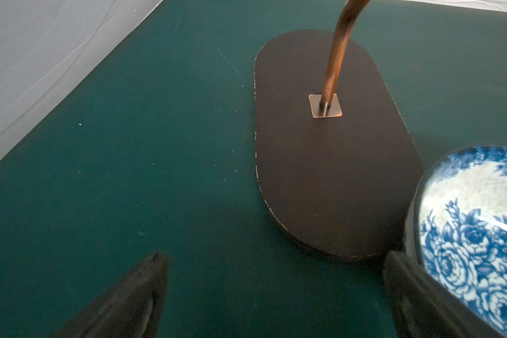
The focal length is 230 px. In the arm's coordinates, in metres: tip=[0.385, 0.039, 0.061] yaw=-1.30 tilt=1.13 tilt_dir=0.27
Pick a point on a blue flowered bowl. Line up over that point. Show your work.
Blue flowered bowl: at (505, 232)
Going straight down, the gripper lands at: (277, 283)
Gap right in the picture ≈ 0.135 m
Gap up in the picture ≈ 0.022 m
Picture right, in the arm's axes = (cos(yaw), sin(yaw)) = (cos(-1.30), sin(-1.30)) = (0.267, -0.964)
Picture up, in the arm's axes = (-sin(yaw), cos(yaw)) = (0.964, 0.267)
Move = gap right * picture right + gap up * picture up = 0.135 * (0.267, -0.964) + 0.022 * (0.964, 0.267) = (0.057, -0.124) m
Goal = tip + move = (0.385, 0.039) + (0.057, -0.124) = (0.442, -0.085) m
Distance to move = sqrt(0.057^2 + (-0.124)^2) = 0.136 m
Lined up before moving (within 0.02 m)? 0.136 >= 0.02, so no
